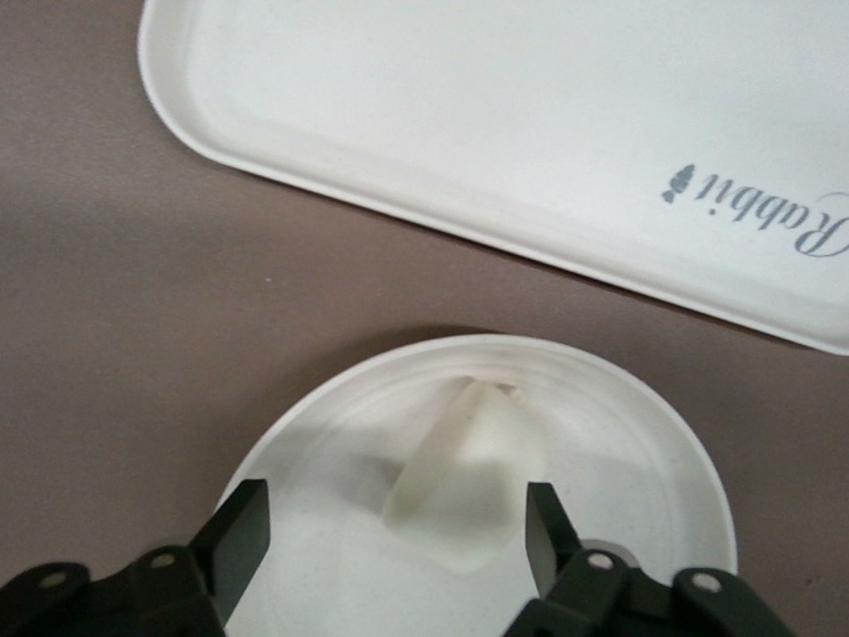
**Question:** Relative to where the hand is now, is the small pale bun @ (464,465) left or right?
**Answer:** right

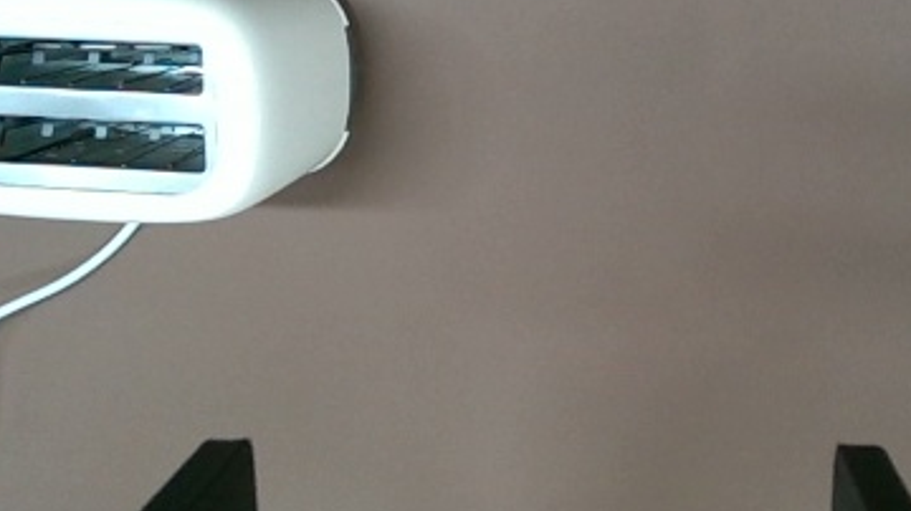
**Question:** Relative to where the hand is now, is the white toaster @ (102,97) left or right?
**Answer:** left

